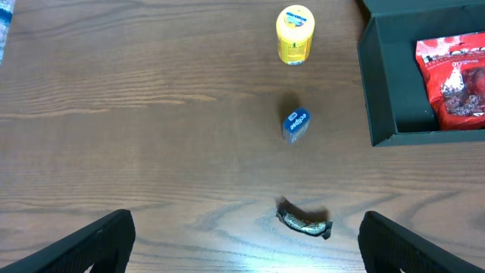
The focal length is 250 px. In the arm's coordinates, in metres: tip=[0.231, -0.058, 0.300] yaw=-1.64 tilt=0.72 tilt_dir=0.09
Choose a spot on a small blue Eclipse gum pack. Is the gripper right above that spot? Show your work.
Small blue Eclipse gum pack: pixel (295, 124)
Going straight down, the gripper lands at: (269, 206)
Gap right in the image ≈ 0.041 m
Gap up in the image ≈ 0.111 m
Image right, in the arm's axes = (cos(yaw), sin(yaw)) = (cos(-1.64), sin(-1.64)) = (-0.069, -0.998)
Image up, in the arm's axes = (-sin(yaw), cos(yaw)) = (0.998, -0.069)
Move = gap right × image right + gap up × image up = 0.041 × (-0.069, -0.998) + 0.111 × (0.998, -0.069) = (0.108, -0.049) m
Goal = tip + move = (0.231, -0.058) + (0.108, -0.049) = (0.339, -0.107) m
Distance to move = √(0.108² + (-0.049)²) = 0.119 m
Lined up (within 0.02 m)? 0.119 ≥ 0.02, so no
